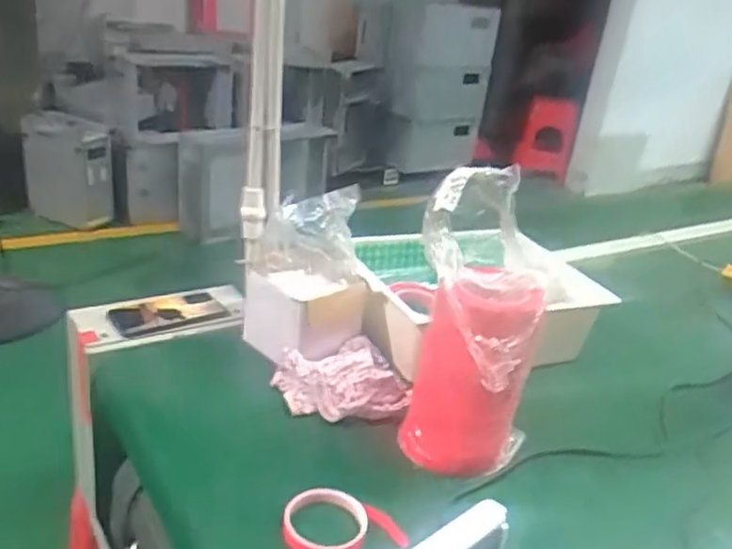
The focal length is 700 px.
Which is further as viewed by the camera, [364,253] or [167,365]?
[364,253]

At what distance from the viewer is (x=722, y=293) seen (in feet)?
4.674

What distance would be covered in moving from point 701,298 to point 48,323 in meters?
1.888

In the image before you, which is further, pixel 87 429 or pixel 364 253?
pixel 364 253

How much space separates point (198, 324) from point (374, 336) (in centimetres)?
26.4

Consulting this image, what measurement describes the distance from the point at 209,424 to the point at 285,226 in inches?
11.28

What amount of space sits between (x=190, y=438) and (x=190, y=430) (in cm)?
1.1

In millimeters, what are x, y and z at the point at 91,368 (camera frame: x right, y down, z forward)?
(-384, 132, 984)

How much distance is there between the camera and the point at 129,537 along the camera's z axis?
1039 mm

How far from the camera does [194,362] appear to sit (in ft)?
3.265

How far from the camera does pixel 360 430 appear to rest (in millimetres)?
887

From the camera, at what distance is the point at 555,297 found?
106.8cm

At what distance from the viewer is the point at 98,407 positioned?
0.994 meters

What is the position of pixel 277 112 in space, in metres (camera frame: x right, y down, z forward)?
(-0.131, -0.238, 1.033)

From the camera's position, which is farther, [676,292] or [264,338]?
[676,292]

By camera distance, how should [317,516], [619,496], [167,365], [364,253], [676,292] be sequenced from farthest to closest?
[676,292] → [364,253] → [167,365] → [619,496] → [317,516]

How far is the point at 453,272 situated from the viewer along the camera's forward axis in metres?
0.763

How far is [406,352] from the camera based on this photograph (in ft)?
3.491

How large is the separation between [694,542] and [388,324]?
468mm

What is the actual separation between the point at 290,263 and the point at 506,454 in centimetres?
41.2

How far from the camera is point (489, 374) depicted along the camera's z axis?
73.7 cm

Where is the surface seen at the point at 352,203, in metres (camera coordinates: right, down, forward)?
(-0.021, -0.107, 1.064)

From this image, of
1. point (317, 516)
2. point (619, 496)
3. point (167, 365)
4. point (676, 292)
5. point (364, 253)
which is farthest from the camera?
point (676, 292)
